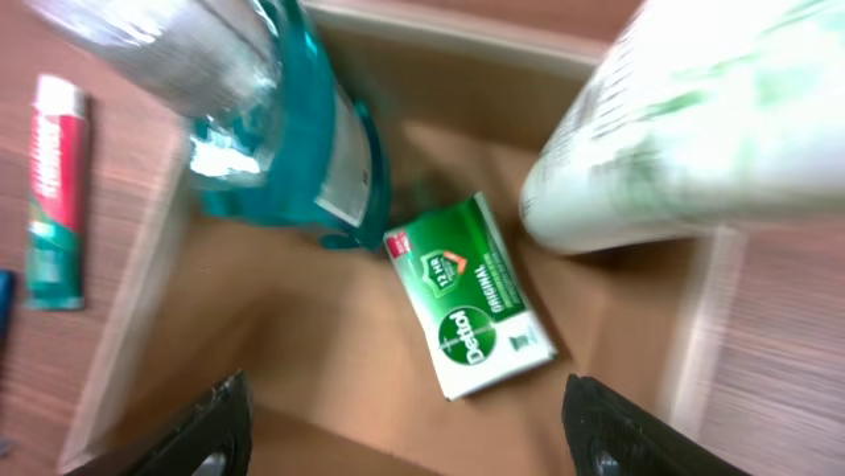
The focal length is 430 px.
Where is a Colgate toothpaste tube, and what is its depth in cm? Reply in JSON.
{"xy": [60, 126], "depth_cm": 26.5}
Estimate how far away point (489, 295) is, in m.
0.205
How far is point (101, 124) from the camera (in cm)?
28.2
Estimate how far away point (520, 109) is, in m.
0.185
